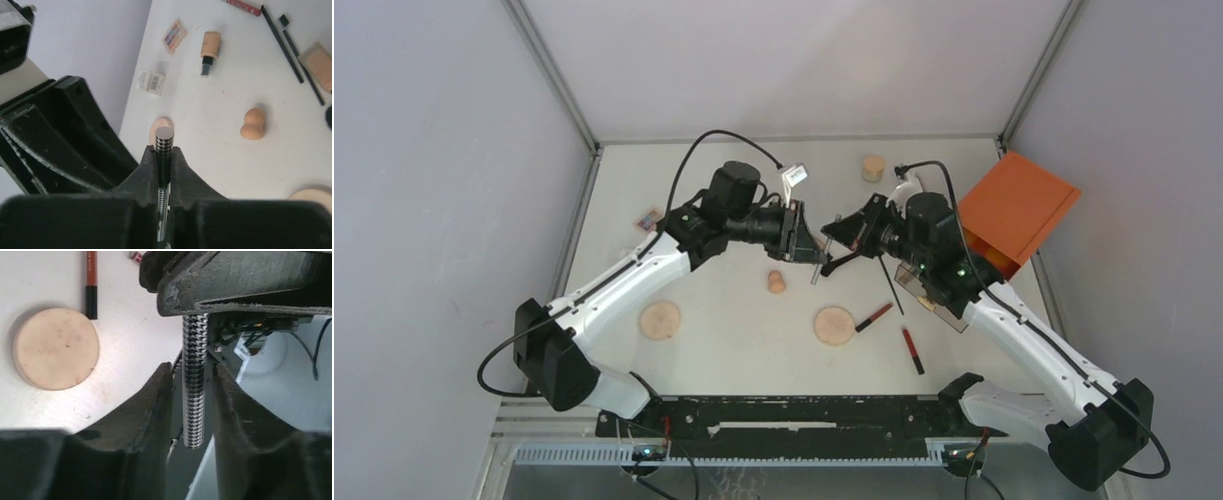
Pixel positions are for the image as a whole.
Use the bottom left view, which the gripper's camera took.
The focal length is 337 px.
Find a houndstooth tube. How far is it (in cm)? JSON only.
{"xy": [194, 343], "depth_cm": 12.7}
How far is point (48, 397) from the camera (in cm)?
35.1
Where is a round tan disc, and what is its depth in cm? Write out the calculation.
Position in the image: (56, 348)
Opposite edges: (12, 348), (99, 348)
Size in the image = 99 - 12 = 87 px
Real size ≈ 8.8 cm
Distance from the camera = focal length * real size / size in the image = 337 * 8.8 / 87 = 34.1 cm
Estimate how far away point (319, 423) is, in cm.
75.5
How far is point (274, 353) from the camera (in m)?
0.641
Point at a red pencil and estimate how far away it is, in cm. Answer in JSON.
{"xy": [90, 273], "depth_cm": 38.2}
